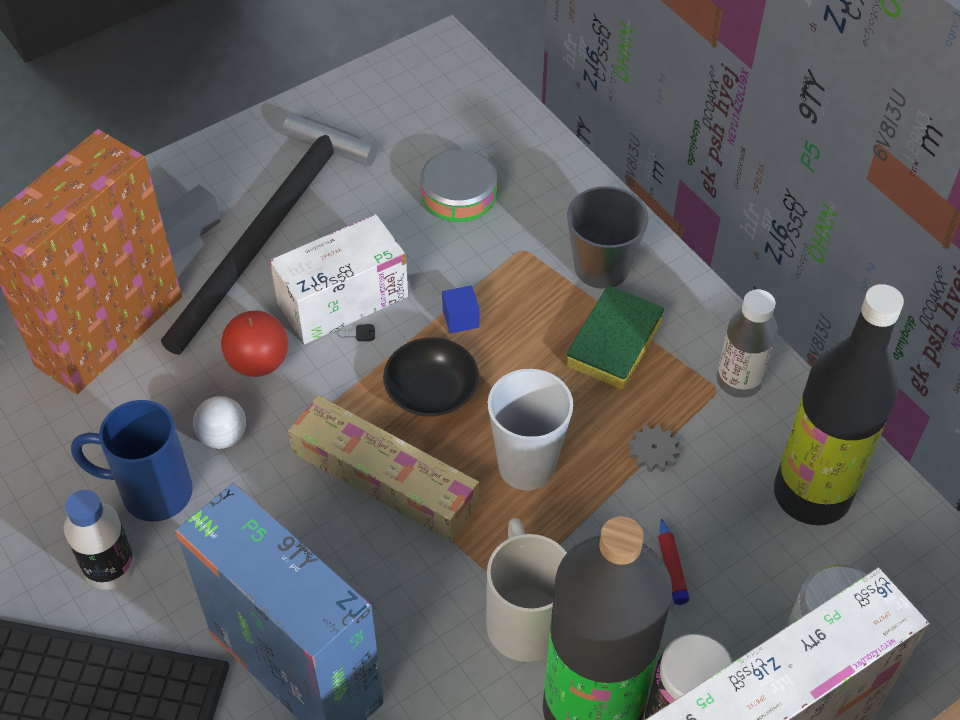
What's the distance to the spot at pixel column 699, row 186 from the camera position in meters? Just the number. 1.81
Is the bottle at column 748, row 345 out past 0.61 m from the camera? Reply YES or NO. YES
Could you estimate how far the cup at column 529, row 416 is from the camera in meters? Just the number. 1.40
Need depth of the mug at column 524, row 587 from the camera. (in meters) Just the number. 1.33
Along the viewing direction, how far away is the ball at column 219, row 422 in meters? Just the number. 1.39
How far into the scene is the spot at pixel column 578, row 560, counting from the camera in meters? Just the number. 1.06
How far is the spot at pixel column 159, row 229 from me, looking through this camera in meters? Just the number. 1.44
